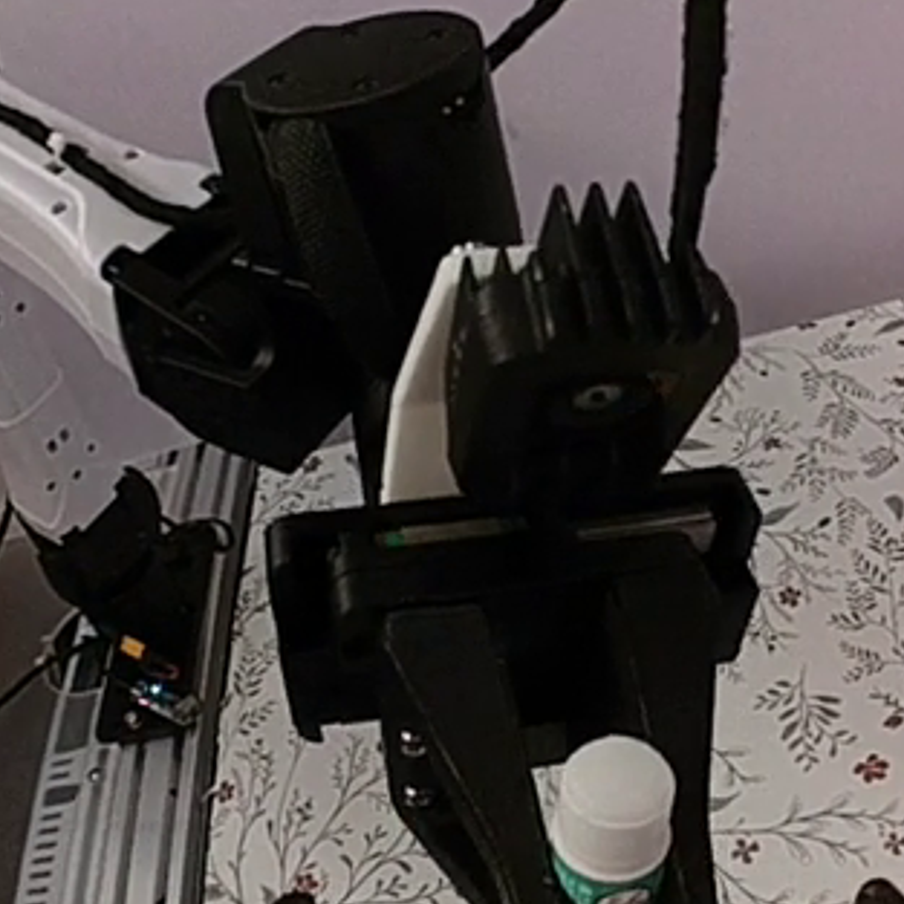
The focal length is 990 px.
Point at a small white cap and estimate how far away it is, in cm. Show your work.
Location: (613, 804)
Edges: (559, 805), (672, 813)
Apparent size = √((672 − 559)² + (813 − 805)²) = 113 px
Real size ≈ 1.7 cm
Depth = focal length × real size ÷ apparent size = 990 × 1.7 ÷ 113 = 14.9 cm
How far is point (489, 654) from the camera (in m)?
0.17
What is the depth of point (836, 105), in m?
0.72
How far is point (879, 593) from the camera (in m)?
0.56
